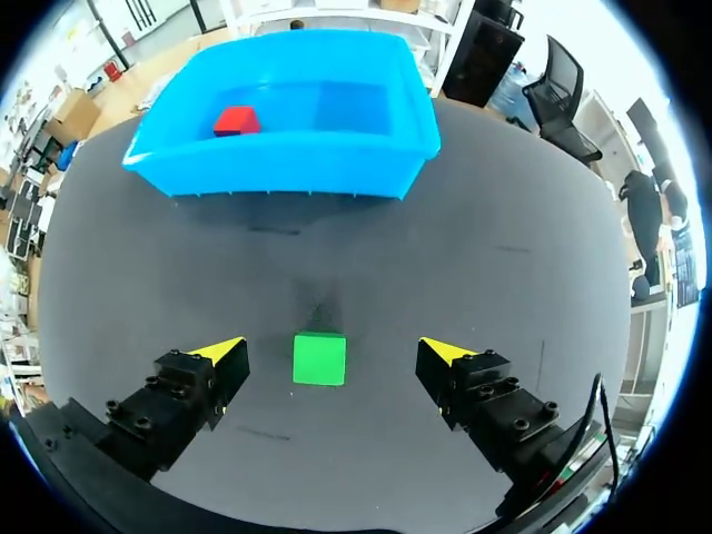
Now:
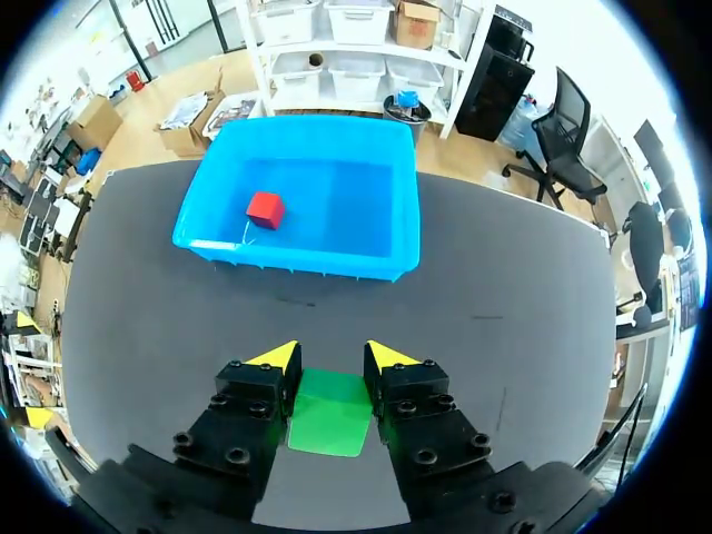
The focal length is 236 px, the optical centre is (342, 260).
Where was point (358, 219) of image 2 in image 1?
[351, 132]
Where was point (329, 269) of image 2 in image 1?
[316, 184]
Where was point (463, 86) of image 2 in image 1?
[450, 50]
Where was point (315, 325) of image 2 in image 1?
[299, 258]
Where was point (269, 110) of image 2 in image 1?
hidden
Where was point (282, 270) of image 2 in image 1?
[256, 194]
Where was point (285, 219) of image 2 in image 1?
hidden
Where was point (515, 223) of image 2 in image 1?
[526, 154]
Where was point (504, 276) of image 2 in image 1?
[525, 205]
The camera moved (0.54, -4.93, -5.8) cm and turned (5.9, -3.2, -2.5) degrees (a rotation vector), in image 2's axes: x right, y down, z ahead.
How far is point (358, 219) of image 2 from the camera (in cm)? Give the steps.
Match in image 1: (351, 132)
Lens distortion: too large to triangulate
Depth by eye ≈ 25.7 cm
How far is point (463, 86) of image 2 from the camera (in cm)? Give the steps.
Match in image 1: (450, 50)
Lens distortion: too large to triangulate
Depth by eye ≈ 86.0 cm
